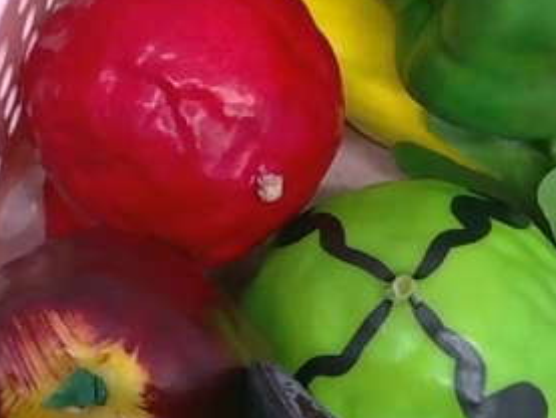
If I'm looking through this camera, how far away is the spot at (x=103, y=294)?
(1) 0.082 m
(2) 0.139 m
(2) 0.139 m
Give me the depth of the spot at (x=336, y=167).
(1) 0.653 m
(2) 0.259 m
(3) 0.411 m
(2) 0.259 m
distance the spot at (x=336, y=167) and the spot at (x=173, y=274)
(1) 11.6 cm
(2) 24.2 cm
(1) 11.6 cm
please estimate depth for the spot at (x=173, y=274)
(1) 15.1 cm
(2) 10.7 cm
(1) 15.1 cm
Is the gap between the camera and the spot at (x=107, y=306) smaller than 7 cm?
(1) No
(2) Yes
(1) No
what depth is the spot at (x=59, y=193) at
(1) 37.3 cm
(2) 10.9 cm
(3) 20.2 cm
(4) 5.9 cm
(3) 20.2 cm
